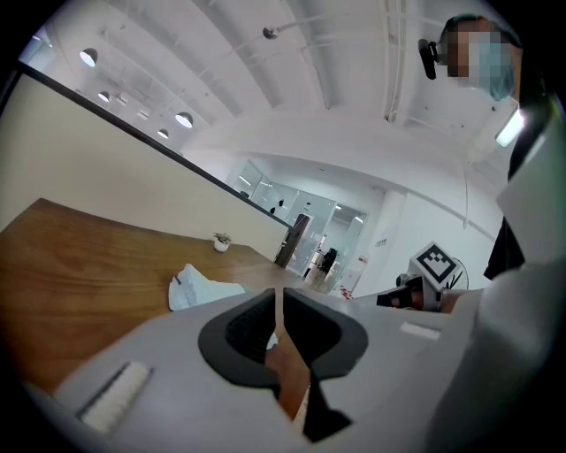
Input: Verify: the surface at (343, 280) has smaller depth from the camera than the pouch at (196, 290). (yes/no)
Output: No.
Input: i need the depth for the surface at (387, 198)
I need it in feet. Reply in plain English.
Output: The distance between the camera and the surface at (387, 198) comes out to 8.8 feet.
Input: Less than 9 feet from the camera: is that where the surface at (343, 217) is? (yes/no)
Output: No.
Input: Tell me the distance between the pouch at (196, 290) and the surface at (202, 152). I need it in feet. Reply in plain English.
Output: A string stretched from the pouch at (196, 290) to the surface at (202, 152) would measure 15.9 feet.
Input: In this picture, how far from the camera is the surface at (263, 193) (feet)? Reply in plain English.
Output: The range from the camera to the surface at (263, 193) is 15.4 feet.
